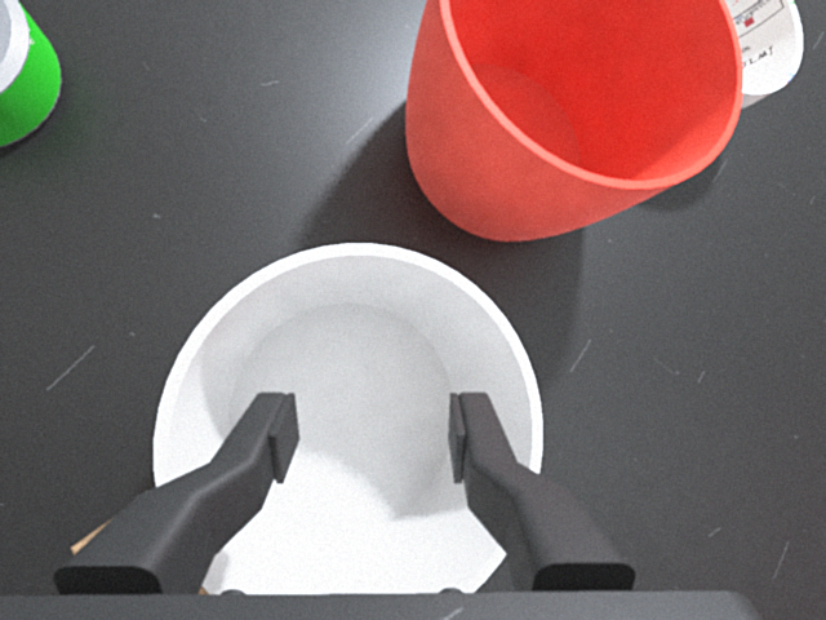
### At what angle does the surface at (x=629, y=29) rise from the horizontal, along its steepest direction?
approx. 87°

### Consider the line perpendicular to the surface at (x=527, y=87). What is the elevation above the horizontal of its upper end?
approx. 90°

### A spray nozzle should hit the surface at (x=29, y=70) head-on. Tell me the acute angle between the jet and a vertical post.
approx. 89°

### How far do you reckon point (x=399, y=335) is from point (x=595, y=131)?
approx. 19 cm

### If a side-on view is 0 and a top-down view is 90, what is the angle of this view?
approx. 73°

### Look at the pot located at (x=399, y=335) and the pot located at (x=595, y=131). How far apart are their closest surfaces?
approx. 5 cm

